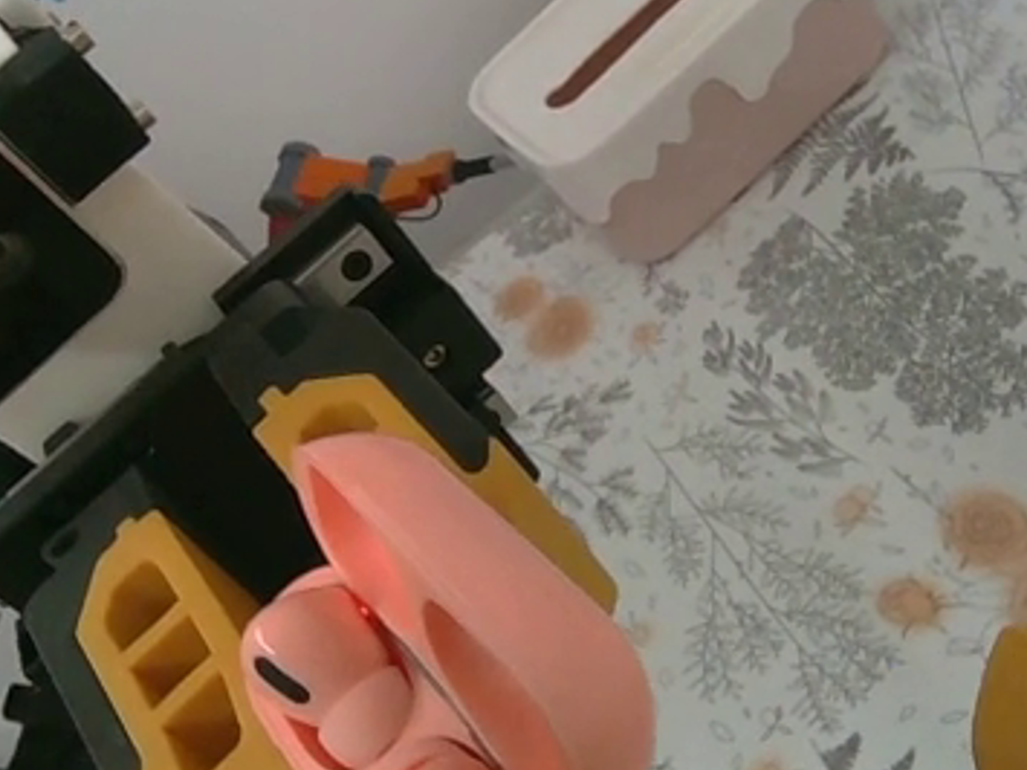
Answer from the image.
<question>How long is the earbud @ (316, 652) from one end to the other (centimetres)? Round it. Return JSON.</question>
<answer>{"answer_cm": 2}</answer>
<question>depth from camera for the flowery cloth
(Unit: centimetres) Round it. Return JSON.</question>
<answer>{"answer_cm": 44}</answer>
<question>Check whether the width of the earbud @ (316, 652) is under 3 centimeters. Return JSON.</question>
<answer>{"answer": true}</answer>
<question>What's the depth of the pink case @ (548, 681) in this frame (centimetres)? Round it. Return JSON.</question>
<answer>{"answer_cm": 10}</answer>
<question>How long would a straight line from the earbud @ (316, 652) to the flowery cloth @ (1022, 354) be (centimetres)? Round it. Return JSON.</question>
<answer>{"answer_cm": 39}</answer>
